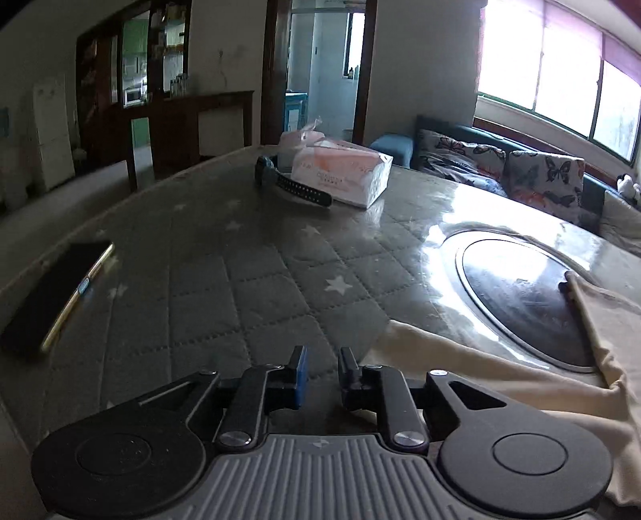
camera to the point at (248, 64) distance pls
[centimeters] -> Approximately 179.9 centimeters.
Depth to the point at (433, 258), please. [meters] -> Looks like 0.299 meters.
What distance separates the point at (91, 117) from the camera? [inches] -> About 89.3 inches.
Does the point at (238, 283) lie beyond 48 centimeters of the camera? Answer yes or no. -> No.
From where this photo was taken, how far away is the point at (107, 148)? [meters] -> Its depth is about 2.435 meters.
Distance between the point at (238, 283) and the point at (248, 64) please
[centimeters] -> Approximately 234.2 centimeters.
